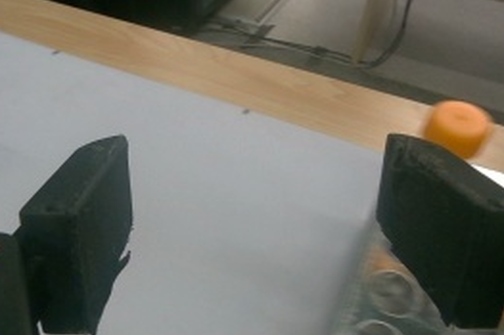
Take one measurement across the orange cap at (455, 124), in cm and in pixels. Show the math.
True span ≈ 1.9 cm
Endpoints: (431, 111), (483, 139)
Span in the image = √((483 - 431)² + (139 - 111)²) = 59 px
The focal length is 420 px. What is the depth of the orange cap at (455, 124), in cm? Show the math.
Distance = focal length × true span / span in the image = 420 × 1.9 / 59 = 13.5 cm
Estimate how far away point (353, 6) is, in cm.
189.9
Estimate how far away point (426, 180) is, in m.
0.085
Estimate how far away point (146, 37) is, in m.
0.454
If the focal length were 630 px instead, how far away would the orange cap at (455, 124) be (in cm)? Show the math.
Distance = focal length × true span / span in the image = 630 × 1.9 / 59 = 20.3 cm
